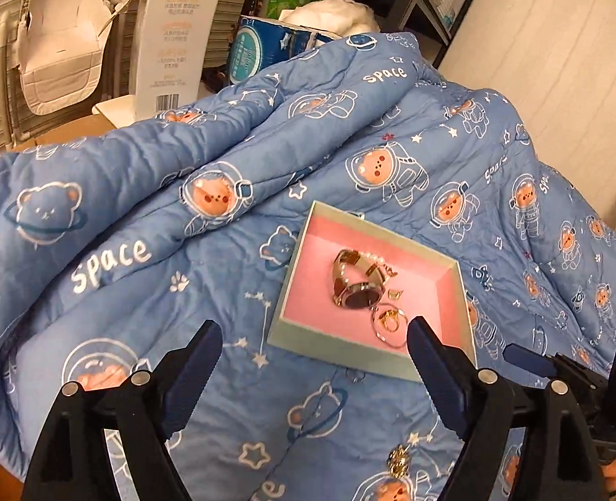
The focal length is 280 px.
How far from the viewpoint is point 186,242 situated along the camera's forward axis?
25.5 centimetres

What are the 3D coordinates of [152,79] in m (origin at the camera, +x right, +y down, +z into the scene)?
(-0.254, -0.274, 0.336)

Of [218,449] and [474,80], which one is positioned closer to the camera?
[218,449]

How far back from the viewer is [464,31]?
837mm

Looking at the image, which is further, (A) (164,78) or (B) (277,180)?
(A) (164,78)

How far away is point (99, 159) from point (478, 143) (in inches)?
17.90

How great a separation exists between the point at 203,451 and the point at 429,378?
0.524ft

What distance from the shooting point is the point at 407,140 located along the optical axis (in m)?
0.323

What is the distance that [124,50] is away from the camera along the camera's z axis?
699mm

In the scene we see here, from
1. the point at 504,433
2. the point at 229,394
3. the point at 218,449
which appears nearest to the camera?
the point at 504,433

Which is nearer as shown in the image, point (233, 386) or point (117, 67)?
point (233, 386)

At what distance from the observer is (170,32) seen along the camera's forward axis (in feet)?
0.947

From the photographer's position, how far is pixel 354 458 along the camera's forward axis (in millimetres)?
177

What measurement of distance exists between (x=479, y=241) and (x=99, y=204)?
51.8cm

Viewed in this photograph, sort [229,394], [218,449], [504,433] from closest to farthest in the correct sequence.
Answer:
[504,433]
[218,449]
[229,394]

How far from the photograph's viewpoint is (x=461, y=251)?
0.406m

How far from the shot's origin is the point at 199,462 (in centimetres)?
13.8

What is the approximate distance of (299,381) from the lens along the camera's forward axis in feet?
0.695

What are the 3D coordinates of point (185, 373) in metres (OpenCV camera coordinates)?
(-0.038, 0.038, 0.075)

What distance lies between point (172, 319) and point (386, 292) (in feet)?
0.749

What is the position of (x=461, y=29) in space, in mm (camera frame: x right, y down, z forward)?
(714, -1038, 842)

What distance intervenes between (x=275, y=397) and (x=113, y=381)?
0.409ft
